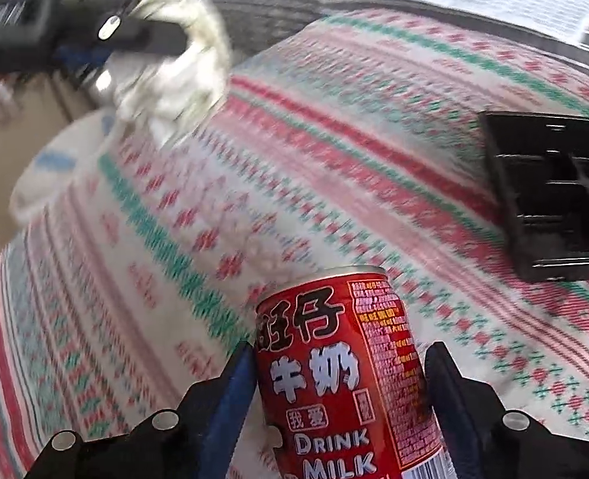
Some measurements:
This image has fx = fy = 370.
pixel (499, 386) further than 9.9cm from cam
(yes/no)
yes

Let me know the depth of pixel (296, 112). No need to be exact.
approx. 28cm

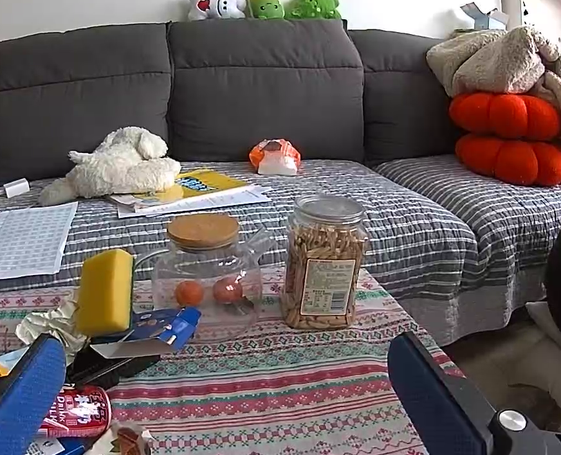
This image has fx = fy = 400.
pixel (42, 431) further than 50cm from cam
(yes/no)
no

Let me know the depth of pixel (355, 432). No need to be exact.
approx. 32cm

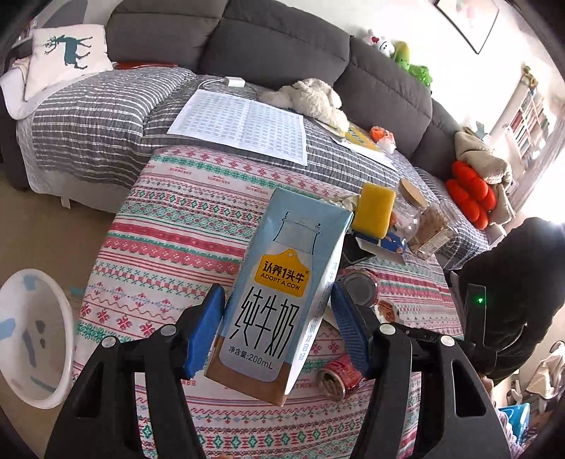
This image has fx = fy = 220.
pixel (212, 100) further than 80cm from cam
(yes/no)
no

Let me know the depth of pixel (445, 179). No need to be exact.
approx. 103cm

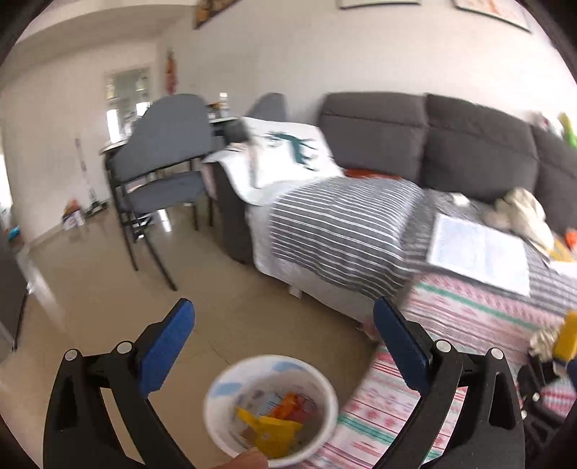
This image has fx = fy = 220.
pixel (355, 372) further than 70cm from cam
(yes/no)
no

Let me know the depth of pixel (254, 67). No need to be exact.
approx. 135cm

